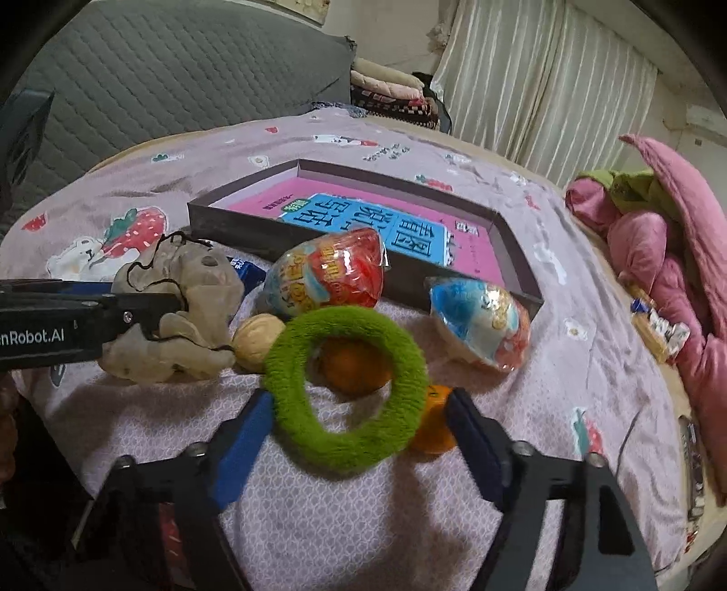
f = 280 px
The depth of the red foil egg at pixel 331,272 is 13.8 cm.
The camera depth at the orange at pixel 432,436 is 11.4 cm.
Between the dark shallow box at pixel 236,227 and the walnut at pixel 258,341, the more distant from the lens is the dark shallow box.
From the camera's viewpoint, the closer of pixel 432,291 and the blue foil egg at pixel 481,323 is the blue foil egg at pixel 481,323.
In this image, the depth of pixel 173,344 is roughly 9.7 cm.
